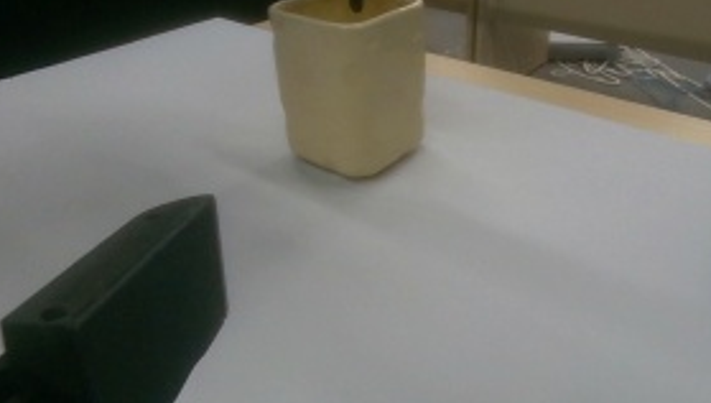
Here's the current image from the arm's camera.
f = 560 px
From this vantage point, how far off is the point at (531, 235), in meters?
0.322
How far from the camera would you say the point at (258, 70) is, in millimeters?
565
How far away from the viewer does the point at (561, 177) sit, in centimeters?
37.0
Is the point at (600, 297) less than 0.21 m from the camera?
No
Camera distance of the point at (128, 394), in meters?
0.071
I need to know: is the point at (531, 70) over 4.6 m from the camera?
No
